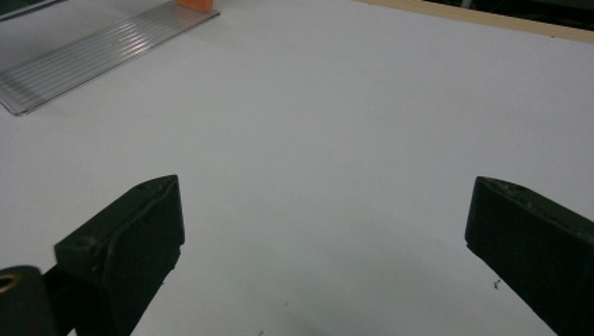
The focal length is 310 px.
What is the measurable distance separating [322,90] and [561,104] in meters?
0.192

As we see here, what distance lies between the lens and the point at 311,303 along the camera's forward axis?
0.507ft

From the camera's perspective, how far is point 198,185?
0.207 meters

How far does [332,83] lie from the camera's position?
27.7 centimetres

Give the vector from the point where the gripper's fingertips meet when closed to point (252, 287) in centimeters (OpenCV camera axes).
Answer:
(-3.2, 5.7, 4.8)

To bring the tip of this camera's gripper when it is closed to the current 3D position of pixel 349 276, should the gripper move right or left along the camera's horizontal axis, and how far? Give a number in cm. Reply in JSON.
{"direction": "right", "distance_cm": 2.0}

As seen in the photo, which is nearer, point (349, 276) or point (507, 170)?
point (349, 276)

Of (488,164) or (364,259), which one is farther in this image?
(488,164)

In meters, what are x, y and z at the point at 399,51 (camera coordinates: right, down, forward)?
(0.105, -0.118, 0.308)

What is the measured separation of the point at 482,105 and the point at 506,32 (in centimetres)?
13.9

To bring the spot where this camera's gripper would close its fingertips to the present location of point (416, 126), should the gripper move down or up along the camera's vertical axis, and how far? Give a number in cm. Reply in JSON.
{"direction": "up", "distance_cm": 3.8}

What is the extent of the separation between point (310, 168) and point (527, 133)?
0.164 metres

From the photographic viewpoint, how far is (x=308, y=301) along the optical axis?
15.5 cm

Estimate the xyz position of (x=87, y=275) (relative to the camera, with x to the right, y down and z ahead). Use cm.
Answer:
(-3.9, 2.0, 5.7)

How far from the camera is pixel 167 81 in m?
0.292

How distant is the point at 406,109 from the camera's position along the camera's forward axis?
0.816 feet

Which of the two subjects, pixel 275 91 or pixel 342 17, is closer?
pixel 275 91

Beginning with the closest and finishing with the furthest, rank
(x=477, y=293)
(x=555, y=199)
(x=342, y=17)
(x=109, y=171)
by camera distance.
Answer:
(x=477, y=293) → (x=555, y=199) → (x=109, y=171) → (x=342, y=17)

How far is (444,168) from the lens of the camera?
0.206 meters

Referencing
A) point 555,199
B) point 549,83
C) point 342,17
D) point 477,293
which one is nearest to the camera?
point 477,293

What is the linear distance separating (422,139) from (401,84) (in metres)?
0.069

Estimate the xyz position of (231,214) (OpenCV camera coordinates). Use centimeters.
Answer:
(-4.0, 3.0, 19.1)

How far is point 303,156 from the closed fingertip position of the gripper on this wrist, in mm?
109

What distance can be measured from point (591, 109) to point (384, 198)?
191 millimetres

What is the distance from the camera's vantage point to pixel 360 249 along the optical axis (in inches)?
6.76

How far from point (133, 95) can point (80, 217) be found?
5.15 inches

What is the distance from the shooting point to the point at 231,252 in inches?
6.85
